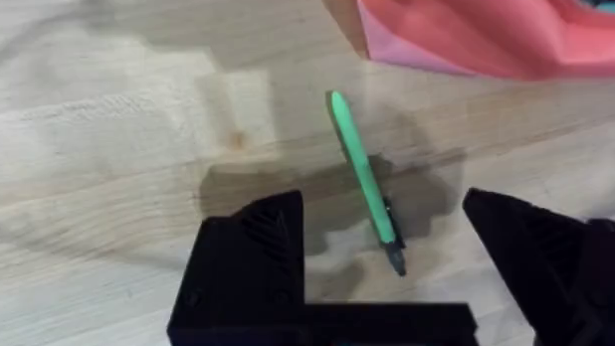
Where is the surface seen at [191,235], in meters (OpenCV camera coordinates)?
(-0.073, 0.039, 0.226)

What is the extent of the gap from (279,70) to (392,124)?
0.086m

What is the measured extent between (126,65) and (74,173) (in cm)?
6.7

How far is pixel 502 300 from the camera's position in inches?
12.51

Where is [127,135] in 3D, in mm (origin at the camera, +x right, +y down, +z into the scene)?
(-101, -21, 203)

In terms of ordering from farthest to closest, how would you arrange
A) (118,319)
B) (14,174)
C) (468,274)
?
1. (468,274)
2. (118,319)
3. (14,174)

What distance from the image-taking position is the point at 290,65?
218 mm

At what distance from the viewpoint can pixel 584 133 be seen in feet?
0.977

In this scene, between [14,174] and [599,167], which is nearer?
[14,174]

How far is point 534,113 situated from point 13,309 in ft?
1.223

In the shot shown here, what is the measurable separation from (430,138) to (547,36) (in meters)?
0.098

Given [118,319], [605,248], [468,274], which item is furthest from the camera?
[468,274]

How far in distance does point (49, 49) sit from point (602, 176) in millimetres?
412

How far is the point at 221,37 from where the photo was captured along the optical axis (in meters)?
0.204

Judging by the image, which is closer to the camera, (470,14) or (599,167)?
(470,14)

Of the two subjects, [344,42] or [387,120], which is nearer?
[344,42]

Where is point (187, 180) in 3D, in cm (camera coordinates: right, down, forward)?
(-7.2, 0.5, 21.8)

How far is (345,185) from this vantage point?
0.814 feet

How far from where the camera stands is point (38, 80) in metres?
0.185

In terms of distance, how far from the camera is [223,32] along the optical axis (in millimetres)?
204

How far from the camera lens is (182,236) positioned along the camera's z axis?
0.737ft

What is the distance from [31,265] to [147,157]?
0.090 m

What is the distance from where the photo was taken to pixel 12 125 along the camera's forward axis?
0.186 meters
